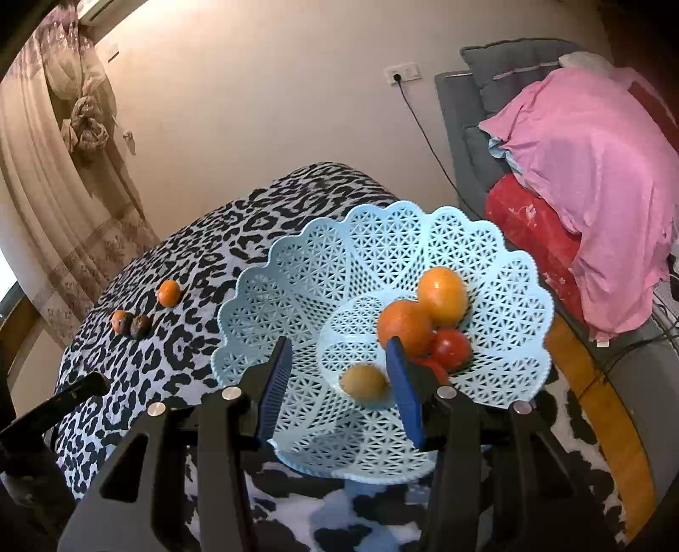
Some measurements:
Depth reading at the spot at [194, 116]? 36.9 inches
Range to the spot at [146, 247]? 46.8 inches
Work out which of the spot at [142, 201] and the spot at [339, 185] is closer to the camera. the spot at [339, 185]
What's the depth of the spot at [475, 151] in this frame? 39.9 inches
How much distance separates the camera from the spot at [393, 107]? 41.6 inches
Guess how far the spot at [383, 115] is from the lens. 42.4 inches
